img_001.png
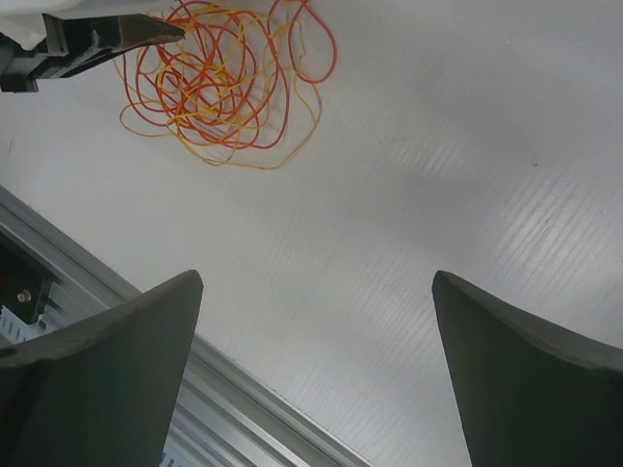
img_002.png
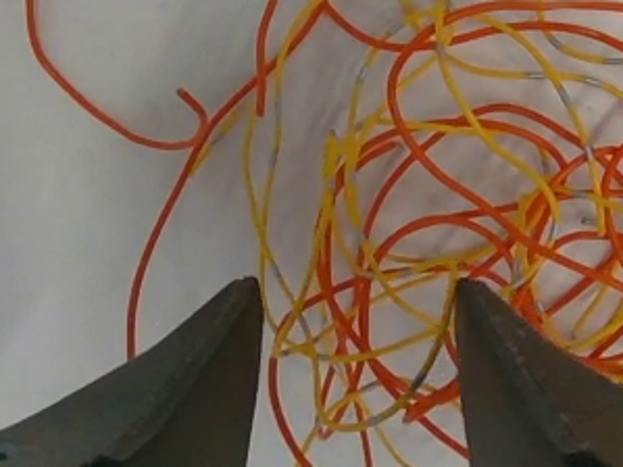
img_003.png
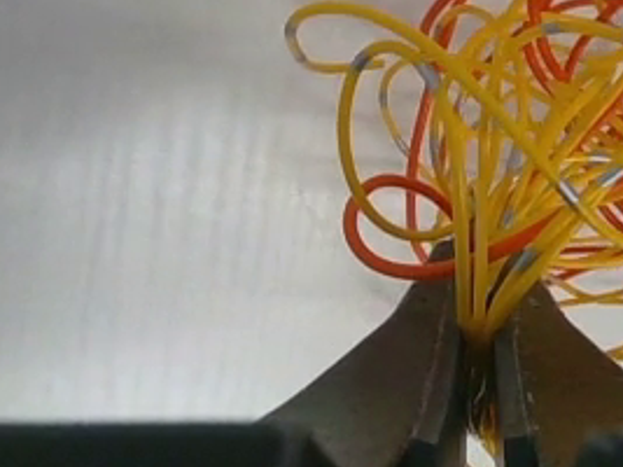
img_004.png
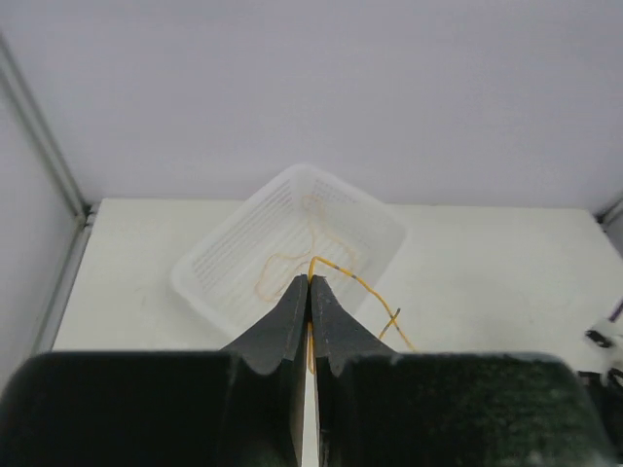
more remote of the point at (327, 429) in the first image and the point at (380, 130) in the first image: The point at (327, 429) in the first image.
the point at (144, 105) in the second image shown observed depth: 211mm.
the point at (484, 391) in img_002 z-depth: 130mm.
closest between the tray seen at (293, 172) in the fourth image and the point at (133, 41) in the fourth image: The point at (133, 41) in the fourth image.
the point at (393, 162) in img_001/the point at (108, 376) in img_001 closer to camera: The point at (108, 376) in img_001.
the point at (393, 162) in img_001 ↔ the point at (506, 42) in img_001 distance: 99mm.
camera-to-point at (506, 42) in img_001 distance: 245mm.
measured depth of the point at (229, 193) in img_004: 790mm.
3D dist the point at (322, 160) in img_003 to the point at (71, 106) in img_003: 53mm.
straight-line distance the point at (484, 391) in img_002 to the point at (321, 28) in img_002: 100mm.
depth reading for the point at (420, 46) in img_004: 557mm.
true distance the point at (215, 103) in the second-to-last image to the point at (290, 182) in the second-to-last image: 25mm.
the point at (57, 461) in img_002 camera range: 73mm.
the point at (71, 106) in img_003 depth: 186mm.
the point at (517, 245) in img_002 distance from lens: 202mm.
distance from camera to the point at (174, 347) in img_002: 111mm.
